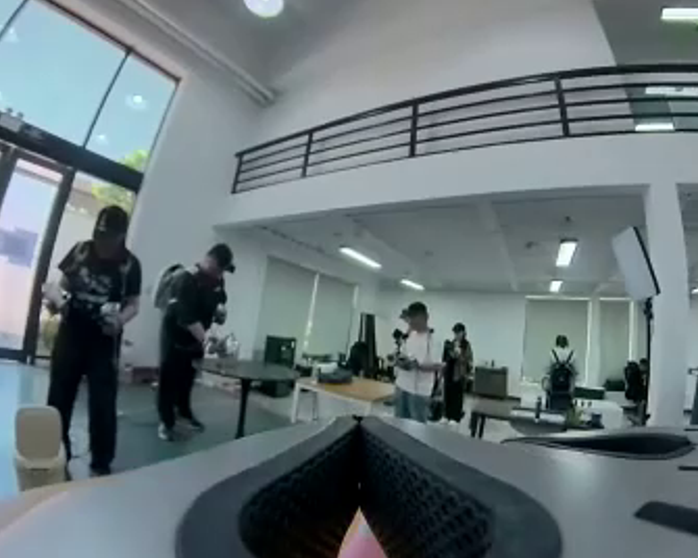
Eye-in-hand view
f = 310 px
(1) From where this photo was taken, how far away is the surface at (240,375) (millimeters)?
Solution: Somewhere near 1537 mm.
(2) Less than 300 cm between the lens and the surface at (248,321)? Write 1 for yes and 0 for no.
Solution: 0
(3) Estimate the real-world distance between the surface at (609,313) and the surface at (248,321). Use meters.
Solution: Approximately 5.002 m.
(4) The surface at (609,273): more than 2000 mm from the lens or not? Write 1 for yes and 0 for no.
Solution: 1
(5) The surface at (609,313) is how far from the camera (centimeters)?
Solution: Looks like 377.1 cm.
